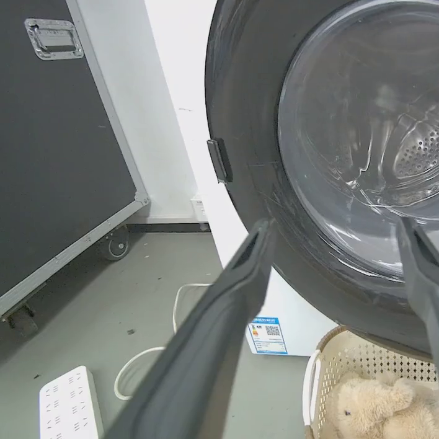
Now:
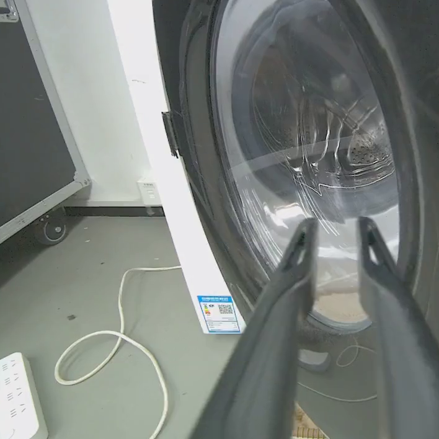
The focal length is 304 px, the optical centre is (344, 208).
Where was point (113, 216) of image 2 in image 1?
[170, 232]
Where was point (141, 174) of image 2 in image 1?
[194, 192]
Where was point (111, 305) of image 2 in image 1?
[166, 321]
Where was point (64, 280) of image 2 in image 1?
[126, 295]
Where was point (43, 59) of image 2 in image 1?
[105, 89]
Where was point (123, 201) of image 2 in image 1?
[178, 218]
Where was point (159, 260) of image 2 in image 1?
[210, 275]
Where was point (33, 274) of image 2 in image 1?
[99, 288]
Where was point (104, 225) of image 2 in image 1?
[162, 241]
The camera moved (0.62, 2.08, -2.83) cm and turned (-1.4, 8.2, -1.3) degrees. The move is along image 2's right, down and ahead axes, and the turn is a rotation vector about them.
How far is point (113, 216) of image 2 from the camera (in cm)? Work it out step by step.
Same point in image 1: (170, 232)
Lens distortion: too large to triangulate
Depth by eye: about 116.8 cm
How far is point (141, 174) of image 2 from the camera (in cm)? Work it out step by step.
Same point in image 1: (194, 192)
Lens distortion: small
Without the rotation = (194, 192) rotated by (1.4, -8.2, 1.3) degrees = (136, 179)
Parallax in x = 136 - 141 = -5 px, too small to triangulate
Depth by eye: about 108.2 cm
